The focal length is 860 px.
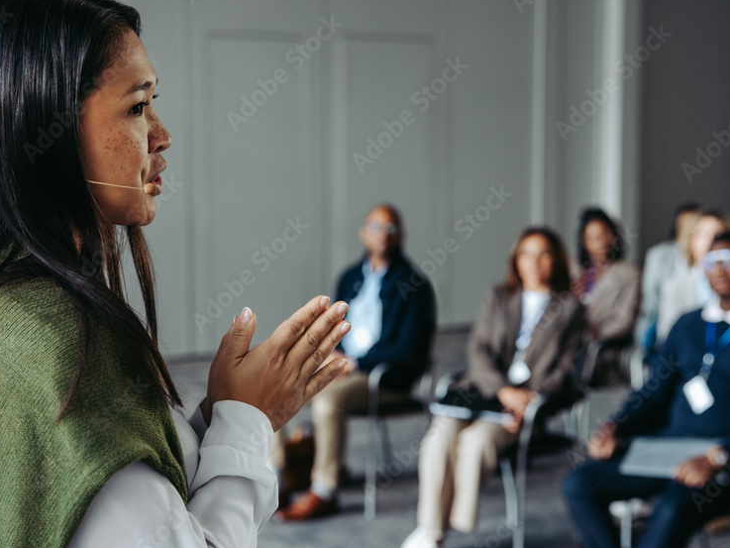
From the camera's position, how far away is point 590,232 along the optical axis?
18.4ft

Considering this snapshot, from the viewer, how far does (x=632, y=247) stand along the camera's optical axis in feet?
29.9

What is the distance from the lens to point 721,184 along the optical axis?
9783 millimetres

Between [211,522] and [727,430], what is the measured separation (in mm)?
2625

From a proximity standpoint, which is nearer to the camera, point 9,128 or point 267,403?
point 9,128

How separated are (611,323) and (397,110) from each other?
3853 millimetres

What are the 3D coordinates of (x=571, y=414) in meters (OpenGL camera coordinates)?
(1.20, -0.82, -5.02)

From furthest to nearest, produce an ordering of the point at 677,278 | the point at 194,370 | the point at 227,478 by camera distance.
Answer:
1. the point at 194,370
2. the point at 677,278
3. the point at 227,478

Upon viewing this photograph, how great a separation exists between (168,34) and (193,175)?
1.18 m

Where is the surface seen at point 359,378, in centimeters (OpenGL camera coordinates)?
(-3, -51, -424)

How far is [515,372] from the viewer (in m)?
3.93

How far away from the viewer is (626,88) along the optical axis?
8.81m

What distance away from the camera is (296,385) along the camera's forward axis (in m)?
1.03

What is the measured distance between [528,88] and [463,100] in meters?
0.79

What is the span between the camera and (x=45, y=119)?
878mm

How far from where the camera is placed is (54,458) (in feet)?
2.61

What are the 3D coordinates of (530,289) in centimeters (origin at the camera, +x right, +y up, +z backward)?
(78, -7, -405)

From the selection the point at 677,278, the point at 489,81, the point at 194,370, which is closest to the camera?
the point at 677,278

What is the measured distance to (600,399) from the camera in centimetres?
618

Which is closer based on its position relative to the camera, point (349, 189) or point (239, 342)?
point (239, 342)

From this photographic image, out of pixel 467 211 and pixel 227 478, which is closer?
pixel 227 478

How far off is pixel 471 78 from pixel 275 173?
2.28 meters

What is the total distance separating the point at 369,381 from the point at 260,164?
3786mm
